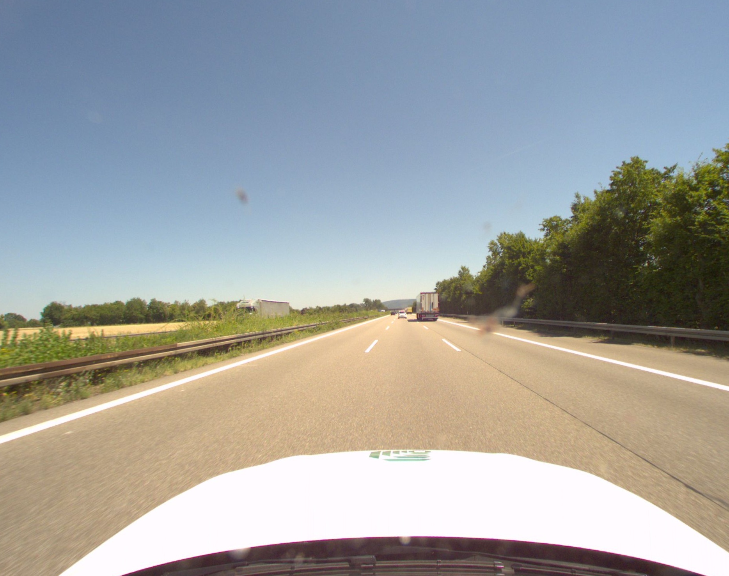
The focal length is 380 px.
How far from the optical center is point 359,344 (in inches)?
683

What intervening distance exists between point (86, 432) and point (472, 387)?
20.1ft

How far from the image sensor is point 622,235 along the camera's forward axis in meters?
19.7

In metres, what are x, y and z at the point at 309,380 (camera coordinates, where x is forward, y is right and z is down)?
(8.51, -1.20, 2.06)

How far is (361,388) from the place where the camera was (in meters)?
7.31

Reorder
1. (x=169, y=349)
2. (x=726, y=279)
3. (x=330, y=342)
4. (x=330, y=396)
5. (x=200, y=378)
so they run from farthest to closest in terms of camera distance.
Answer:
(x=330, y=342) > (x=726, y=279) > (x=169, y=349) > (x=200, y=378) > (x=330, y=396)

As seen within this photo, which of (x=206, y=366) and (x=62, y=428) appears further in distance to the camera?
(x=206, y=366)

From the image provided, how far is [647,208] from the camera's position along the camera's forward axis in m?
18.8

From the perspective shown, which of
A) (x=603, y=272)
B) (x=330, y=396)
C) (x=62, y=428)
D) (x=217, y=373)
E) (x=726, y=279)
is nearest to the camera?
(x=62, y=428)

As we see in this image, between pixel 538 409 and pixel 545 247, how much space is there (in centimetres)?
3160

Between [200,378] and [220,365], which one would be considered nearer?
[200,378]

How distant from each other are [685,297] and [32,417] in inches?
823

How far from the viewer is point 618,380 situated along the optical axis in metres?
7.28

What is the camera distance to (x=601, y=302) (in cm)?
2230

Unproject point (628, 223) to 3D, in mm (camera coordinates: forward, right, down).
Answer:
(20024, 14706, -3535)

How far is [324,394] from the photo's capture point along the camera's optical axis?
22.9 feet

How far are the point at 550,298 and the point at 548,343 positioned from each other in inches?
622

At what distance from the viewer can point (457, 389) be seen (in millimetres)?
7006

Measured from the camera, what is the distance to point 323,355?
13153mm

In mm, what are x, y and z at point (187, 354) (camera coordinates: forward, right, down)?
(12475, -5564, 2132)

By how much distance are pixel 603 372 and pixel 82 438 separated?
967cm

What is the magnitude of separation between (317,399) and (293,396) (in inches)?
23.1
